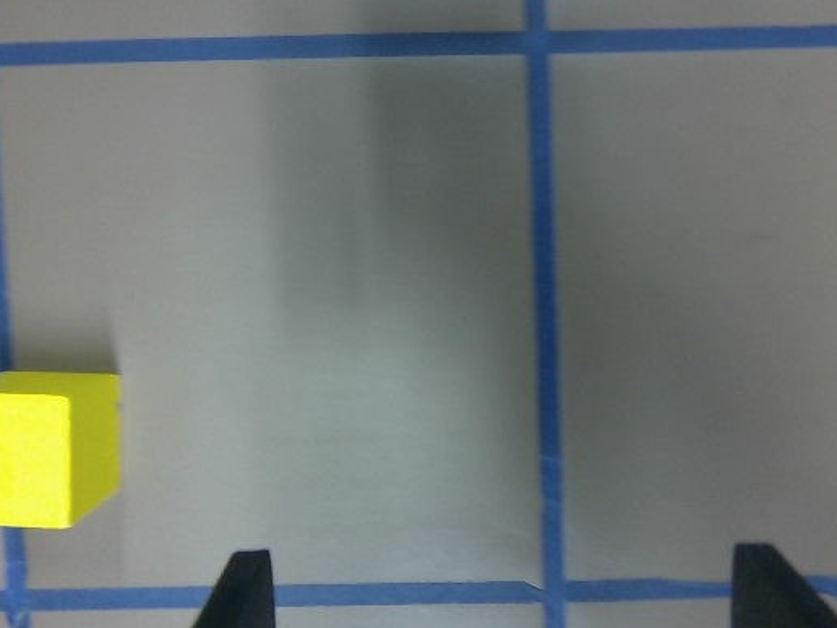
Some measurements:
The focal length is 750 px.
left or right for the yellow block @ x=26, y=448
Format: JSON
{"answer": "left"}

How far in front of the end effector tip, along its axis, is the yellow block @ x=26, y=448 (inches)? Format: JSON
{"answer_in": 5.5}

